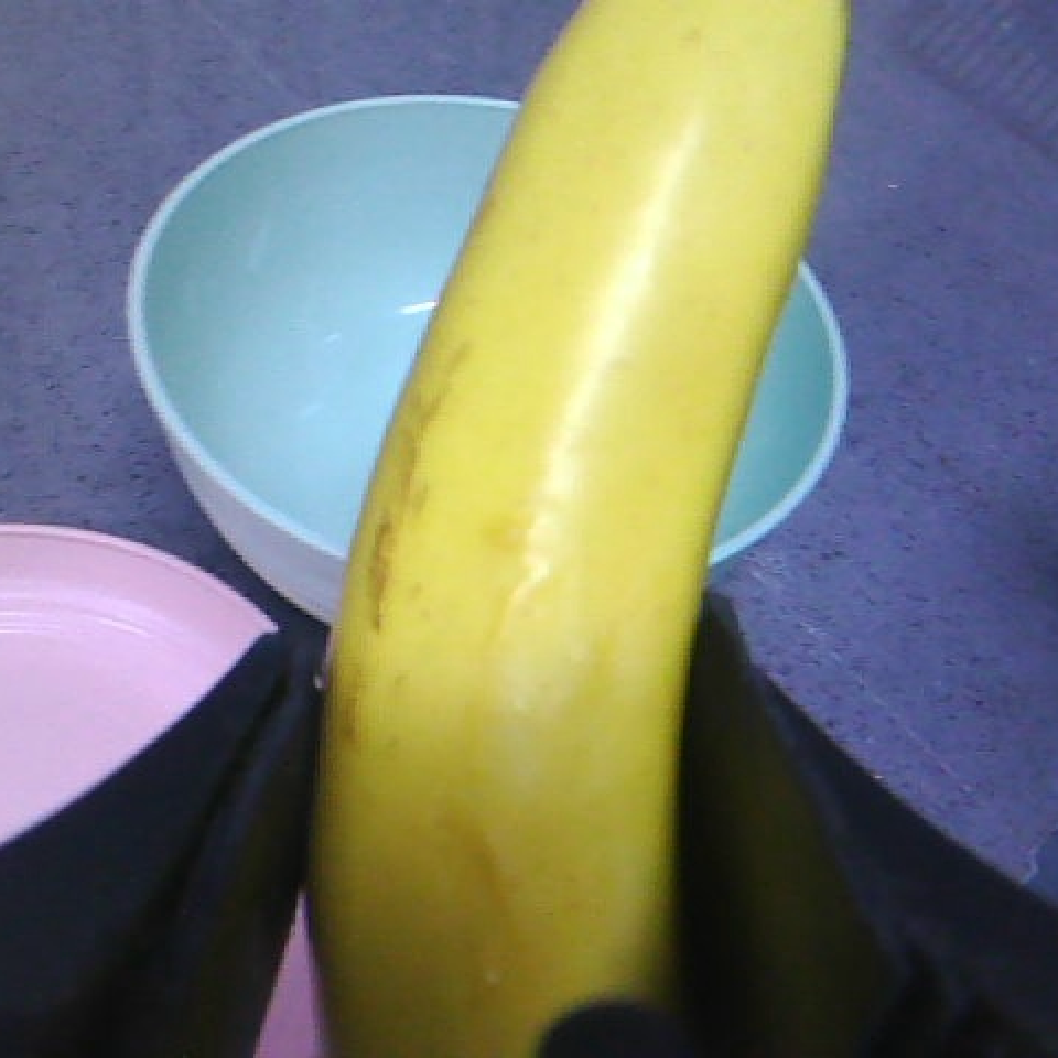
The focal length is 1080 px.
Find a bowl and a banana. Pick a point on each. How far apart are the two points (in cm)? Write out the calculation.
Bowl: pixel (289, 265), depth ~ 36.0 cm
Banana: pixel (490, 887), depth ~ 9.9 cm
Difference in the image plane ~ 13.1 cm
Depth difference = 36.0 - 9.9 = 26.1 cm
Distance = sqrt(difference in the image plane**2 + depth difference**2) = sqrt(13.1**2 + 26.1**2) = 29.2 cm
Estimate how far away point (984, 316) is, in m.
0.49
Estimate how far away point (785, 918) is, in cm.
9.0
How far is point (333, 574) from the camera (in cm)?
24.5
